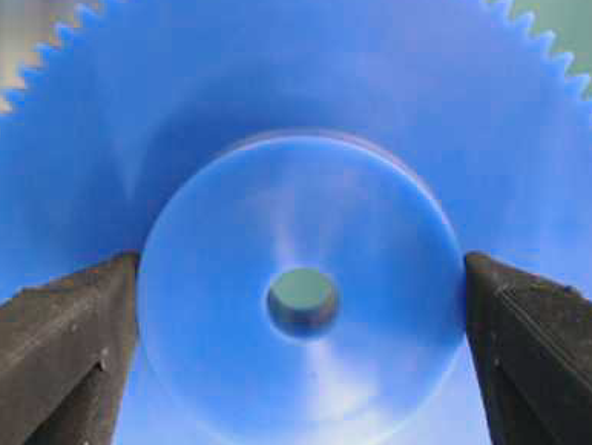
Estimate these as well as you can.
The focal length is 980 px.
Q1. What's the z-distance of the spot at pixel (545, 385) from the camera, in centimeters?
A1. 12.3 centimeters

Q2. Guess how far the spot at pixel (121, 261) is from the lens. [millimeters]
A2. 160 millimeters

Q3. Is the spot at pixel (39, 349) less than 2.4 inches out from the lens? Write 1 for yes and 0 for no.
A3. 0

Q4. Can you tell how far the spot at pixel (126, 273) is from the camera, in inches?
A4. 6.4 inches

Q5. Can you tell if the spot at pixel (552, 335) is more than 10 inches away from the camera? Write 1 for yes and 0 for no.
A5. 0

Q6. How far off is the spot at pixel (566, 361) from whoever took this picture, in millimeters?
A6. 116 millimeters

